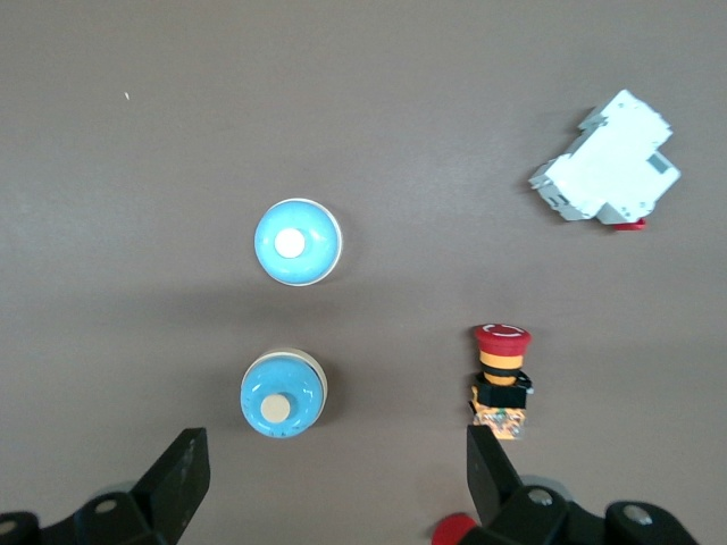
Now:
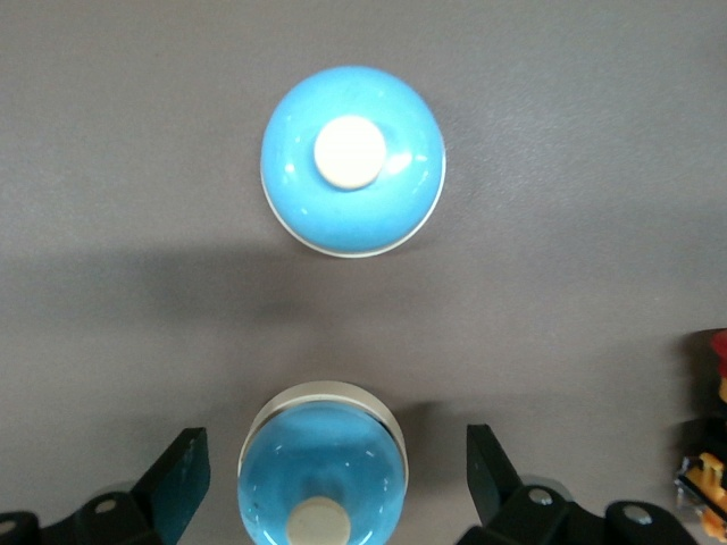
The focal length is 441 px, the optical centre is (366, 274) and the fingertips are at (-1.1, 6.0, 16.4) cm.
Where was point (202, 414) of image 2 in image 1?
[224, 366]
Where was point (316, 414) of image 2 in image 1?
[279, 361]
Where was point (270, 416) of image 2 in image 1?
[257, 362]
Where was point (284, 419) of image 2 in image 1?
[263, 363]
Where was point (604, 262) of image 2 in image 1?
[426, 290]
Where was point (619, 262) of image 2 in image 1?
[433, 290]
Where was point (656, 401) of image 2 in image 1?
[455, 362]
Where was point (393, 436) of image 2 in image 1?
[317, 374]
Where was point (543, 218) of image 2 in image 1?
[394, 267]
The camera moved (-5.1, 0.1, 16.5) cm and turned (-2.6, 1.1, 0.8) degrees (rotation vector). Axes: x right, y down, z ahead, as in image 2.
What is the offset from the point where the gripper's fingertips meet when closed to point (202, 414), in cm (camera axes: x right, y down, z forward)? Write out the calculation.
Same point in image 1: (224, 366)
Lens distortion: small
With the camera's turn undone = (224, 366) rotated by (2.6, -1.1, -0.8) degrees = (217, 348)
Disparity in y = 348 - 414 = -66 px
Pixels from centre = 348 - 274 = 74 px
Depth = (focal length × move down - pixels from centre × move ahead) / disparity = (441 × 0.1 - 74 × 16.5) / (-66) = (44.1 - 1221) / (-66) = -1176.9 / (-66) = 17.8 cm
Right of the camera = (x - centre x) × depth / focal length = (202 - 366) × 17.8 / 441 = -6.6 cm
Down from the camera = (y - centre y) × depth / focal length = (414 - 274) × 17.8 / 441 = 5.7 cm
Offset = (right, down, depth) - fingertips = (-6.6, 5.7, 17.8) - (-1.1, 6.0, 16.4) = (-5.5, -0.3, 1.4) cm
If I closed now, would that point be between the fingertips? no
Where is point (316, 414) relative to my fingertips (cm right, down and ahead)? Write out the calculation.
Same point in image 1: (279, 361)
Lens distortion: small
With the camera's turn undone = (279, 361) rotated by (2.6, -1.1, -0.8) degrees = (272, 342)
Disparity in y = 342 - 414 = -72 px
Pixels from centre = 342 - 274 = 68 px
Depth = (focal length × move down - pixels from centre × move ahead) / disparity = (441 × 0.1 - 68 × 16.5) / (-72) = (44.1 - 1122) / (-72) = -1077.9 / (-72) = 15.0 cm
Right of the camera = (x - centre x) × depth / focal length = (316 - 366) × 15.0 / 441 = -1.7 cm
Down from the camera = (y - centre y) × depth / focal length = (414 - 274) × 15.0 / 441 = 4.8 cm
Offset = (right, down, depth) - fingertips = (-1.7, 4.8, 15.0) - (-1.1, 6.0, 16.4) = (-0.6, -1.2, -1.4) cm
If I closed now, would that point be between the fingertips? maybe
